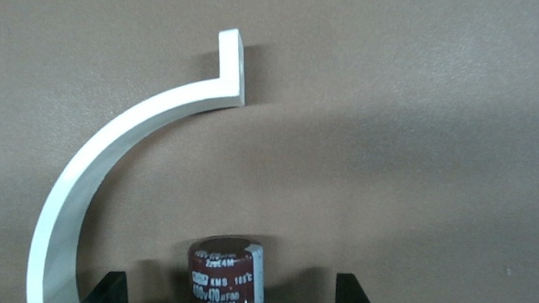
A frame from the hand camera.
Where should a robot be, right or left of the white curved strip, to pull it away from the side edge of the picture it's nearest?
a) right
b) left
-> a
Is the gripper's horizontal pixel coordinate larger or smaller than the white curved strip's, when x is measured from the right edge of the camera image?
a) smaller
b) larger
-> a
